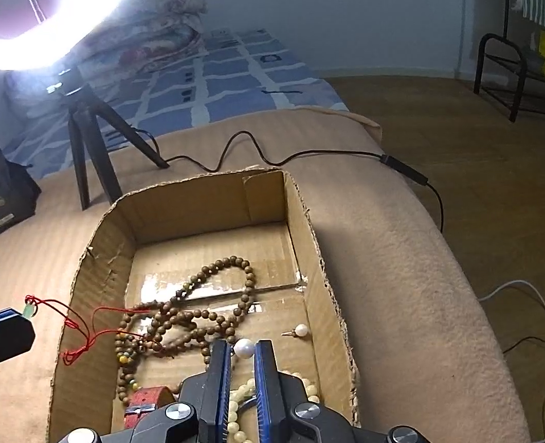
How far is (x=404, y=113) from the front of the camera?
3.950 feet

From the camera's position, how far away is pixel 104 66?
0.872 meters

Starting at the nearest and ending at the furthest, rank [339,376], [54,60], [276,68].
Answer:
[339,376] < [54,60] < [276,68]

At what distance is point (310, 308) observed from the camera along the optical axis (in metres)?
0.224

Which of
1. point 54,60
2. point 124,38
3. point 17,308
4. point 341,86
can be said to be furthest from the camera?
point 341,86

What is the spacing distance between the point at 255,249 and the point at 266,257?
0.014 metres

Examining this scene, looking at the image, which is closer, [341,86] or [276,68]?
[276,68]

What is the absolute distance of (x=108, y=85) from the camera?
3.001ft

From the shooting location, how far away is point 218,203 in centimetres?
28.8

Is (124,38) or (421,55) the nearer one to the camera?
(124,38)

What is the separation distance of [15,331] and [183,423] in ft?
0.329

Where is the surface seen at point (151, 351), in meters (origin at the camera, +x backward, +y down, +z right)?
(-0.218, 0.100, -0.093)

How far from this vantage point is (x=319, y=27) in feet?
4.480

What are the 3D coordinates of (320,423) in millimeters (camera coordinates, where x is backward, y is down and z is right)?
(-69, 51, 13)

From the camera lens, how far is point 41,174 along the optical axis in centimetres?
51.8

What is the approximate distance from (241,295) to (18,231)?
39.4 centimetres

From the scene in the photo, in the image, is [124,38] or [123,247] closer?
[123,247]

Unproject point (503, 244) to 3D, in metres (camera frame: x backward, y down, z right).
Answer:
(-0.672, 0.034, 0.612)

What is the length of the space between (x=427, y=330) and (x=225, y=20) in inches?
60.15

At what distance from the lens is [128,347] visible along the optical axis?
0.213 metres

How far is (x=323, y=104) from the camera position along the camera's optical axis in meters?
0.537

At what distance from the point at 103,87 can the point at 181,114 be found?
568 mm

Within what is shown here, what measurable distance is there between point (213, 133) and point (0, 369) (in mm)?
429
